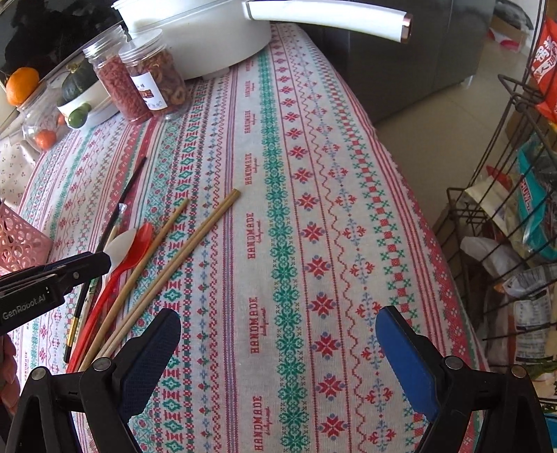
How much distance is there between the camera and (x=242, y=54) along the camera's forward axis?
30.9cm

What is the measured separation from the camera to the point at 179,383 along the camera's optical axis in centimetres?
15.8

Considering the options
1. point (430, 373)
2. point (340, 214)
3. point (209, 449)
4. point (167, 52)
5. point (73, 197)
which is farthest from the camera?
point (73, 197)

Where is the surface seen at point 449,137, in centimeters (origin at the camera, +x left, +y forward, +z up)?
(-54.1, 64.1, 30.8)

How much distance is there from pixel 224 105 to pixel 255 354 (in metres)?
0.284

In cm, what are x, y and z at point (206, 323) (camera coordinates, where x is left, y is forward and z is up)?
(5.5, 17.8, -6.6)

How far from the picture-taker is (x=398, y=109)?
0.626m

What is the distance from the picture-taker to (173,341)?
0.101 meters

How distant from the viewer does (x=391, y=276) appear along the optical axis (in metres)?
0.170

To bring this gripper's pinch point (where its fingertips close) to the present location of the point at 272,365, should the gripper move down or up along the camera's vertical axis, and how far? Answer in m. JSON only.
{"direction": "down", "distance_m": 0.053}

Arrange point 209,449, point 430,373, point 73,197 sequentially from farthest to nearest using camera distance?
point 73,197, point 209,449, point 430,373

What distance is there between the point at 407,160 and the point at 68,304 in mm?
755

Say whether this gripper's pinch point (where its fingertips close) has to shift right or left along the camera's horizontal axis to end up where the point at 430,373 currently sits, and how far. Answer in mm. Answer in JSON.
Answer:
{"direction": "right", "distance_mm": 47}

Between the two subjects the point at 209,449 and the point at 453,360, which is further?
the point at 209,449

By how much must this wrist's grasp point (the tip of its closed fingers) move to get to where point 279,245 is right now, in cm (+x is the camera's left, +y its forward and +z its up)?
(0.1, 6.9, 2.8)

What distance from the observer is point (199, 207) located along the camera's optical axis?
226 millimetres

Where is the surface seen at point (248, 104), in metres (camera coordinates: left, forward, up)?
(0.038, 0.284, 0.160)

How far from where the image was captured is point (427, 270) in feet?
0.552

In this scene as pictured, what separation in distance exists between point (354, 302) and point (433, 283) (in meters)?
0.063

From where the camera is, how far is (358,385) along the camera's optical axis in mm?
140

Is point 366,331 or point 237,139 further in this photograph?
point 237,139

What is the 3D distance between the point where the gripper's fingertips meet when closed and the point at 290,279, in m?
0.056

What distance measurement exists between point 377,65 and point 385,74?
48mm

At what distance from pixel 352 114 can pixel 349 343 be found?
23.4 centimetres

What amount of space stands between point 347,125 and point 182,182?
0.183 metres

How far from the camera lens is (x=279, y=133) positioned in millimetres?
254

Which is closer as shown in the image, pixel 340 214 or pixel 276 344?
pixel 276 344
